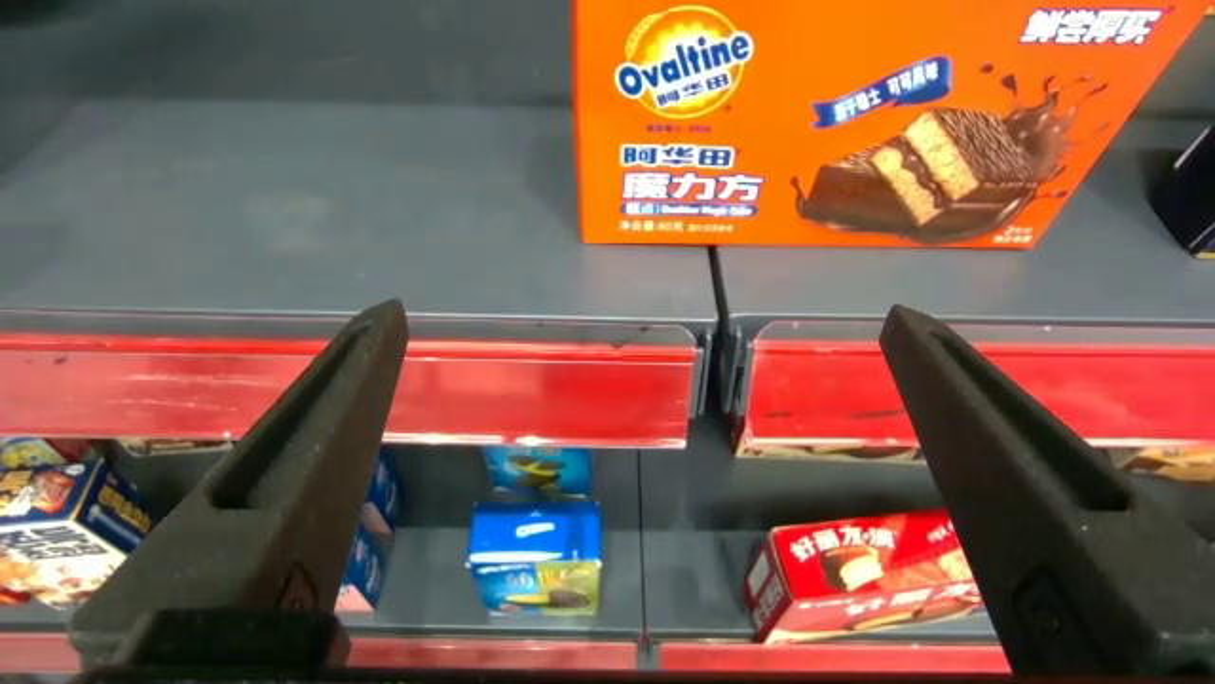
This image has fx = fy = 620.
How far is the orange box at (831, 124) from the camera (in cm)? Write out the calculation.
True size ~ 17.3 cm
Endpoints: (578, 124), (1121, 124)
Apparent size = 1121 - 578 = 543 px
Distance = focal length * true size / apparent size = 620 * 17.3 / 543 = 19.8 cm
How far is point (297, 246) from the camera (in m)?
0.243
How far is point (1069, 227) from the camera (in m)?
0.246
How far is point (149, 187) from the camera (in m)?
0.265
